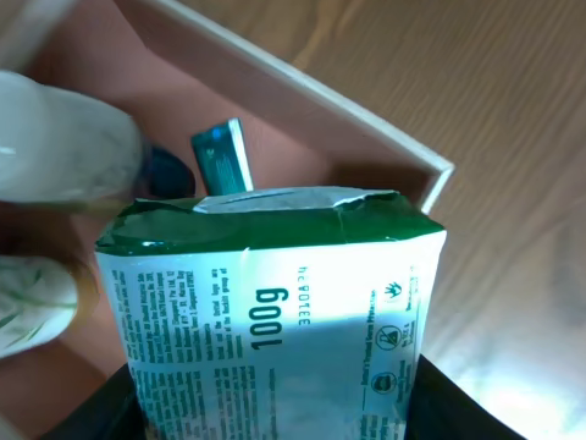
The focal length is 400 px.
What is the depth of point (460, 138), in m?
0.24
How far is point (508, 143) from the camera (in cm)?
24.2
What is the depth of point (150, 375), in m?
0.06
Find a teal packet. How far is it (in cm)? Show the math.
Location: (269, 282)
Edges: (113, 311), (426, 313)
Apparent size = √((426 - 113)² + (313 - 311)²) = 313 px
Real size ≈ 4.8 cm
Distance from the camera = focal length · real size / apparent size = 400 · 4.8 / 313 = 6.1 cm
